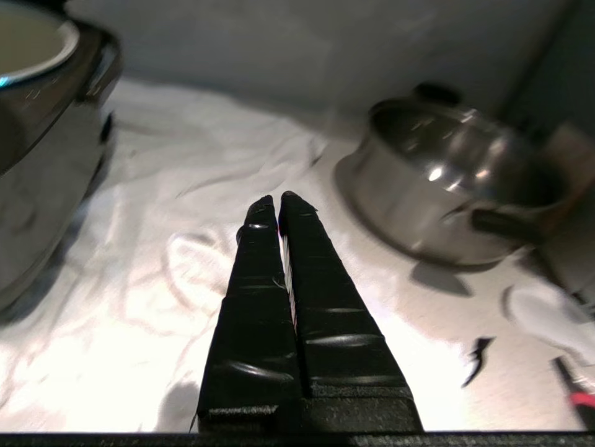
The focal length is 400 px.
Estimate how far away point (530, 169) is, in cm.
53.7
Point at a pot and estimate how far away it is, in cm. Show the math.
Pixel: (410, 194)
Edges: (368, 131), (536, 243)
Size in pixels = √((536 − 368)² + (243 − 131)²) = 202 px
True size ≈ 21.8 cm
Depth = focal length × true size / size in pixels = 400 × 21.8 / 202 = 43.2 cm
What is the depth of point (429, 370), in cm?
37.9
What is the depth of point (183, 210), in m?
0.459
